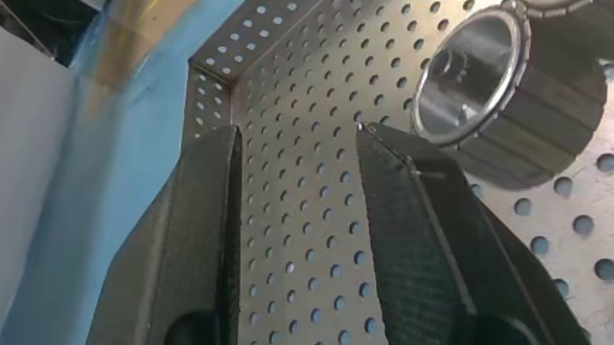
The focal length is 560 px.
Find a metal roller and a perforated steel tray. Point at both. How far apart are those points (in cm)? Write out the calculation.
Metal roller: at (510, 99), depth ≈ 10.3 cm
Perforated steel tray: at (327, 48), depth ≈ 33.3 cm
Gap across the image ≈ 3.0 cm
Depth gap = 33.3 - 10.3 = 23.0 cm
Straight-line distance = √(gap across the image² + depth gap²) = √(3.0² + 23.0²) = 23.2 cm
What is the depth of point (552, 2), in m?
0.103
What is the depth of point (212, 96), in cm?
40.8
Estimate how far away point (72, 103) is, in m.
0.849
